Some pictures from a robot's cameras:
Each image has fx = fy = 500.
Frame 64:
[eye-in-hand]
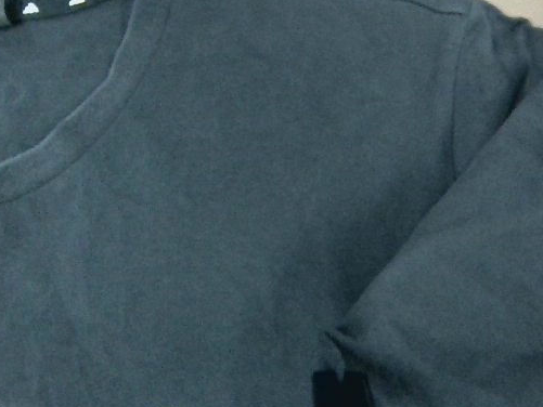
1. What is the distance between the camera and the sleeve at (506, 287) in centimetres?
17.0 cm.
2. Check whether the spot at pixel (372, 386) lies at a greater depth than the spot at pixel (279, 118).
nope
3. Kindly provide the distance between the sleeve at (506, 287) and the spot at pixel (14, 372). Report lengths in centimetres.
That's roughly 17.8 cm.
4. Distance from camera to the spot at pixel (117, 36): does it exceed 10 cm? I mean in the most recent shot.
yep
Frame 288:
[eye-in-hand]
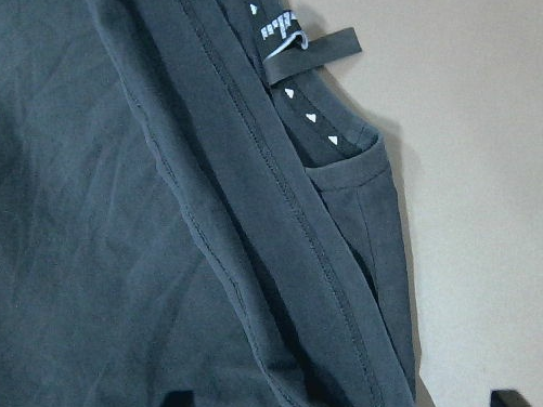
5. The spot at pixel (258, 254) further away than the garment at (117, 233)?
nope
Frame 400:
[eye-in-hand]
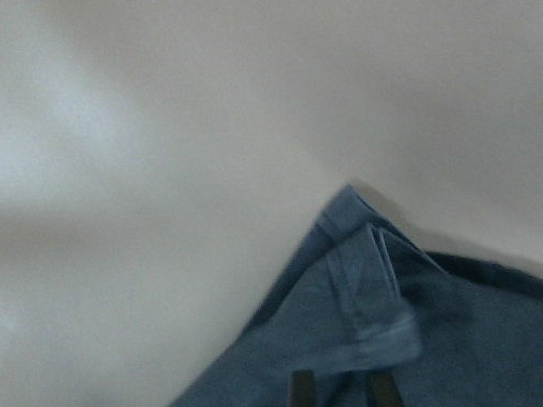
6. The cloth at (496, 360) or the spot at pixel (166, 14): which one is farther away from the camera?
The spot at pixel (166, 14), I'd say.
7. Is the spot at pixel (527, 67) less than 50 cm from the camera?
yep
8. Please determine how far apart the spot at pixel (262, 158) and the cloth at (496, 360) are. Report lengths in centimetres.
Around 14.9 cm.
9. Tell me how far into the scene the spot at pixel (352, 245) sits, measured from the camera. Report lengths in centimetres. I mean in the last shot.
Depth: 22.5 cm.
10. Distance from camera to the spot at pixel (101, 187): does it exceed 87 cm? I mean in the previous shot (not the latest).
nope
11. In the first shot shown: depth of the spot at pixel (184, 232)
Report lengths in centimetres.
Somewhere near 19.1 cm.
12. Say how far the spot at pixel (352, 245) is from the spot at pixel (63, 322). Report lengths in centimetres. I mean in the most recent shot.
Looks like 20.0 cm.
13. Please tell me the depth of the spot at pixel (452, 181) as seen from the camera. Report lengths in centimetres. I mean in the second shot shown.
About 26.2 cm.
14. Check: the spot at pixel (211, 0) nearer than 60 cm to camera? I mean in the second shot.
yep
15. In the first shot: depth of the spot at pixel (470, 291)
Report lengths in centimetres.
Estimated at 16.9 cm.
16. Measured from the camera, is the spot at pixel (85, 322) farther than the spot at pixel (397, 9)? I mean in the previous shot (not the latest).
yep
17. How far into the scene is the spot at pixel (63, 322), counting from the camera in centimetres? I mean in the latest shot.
32.0 cm.
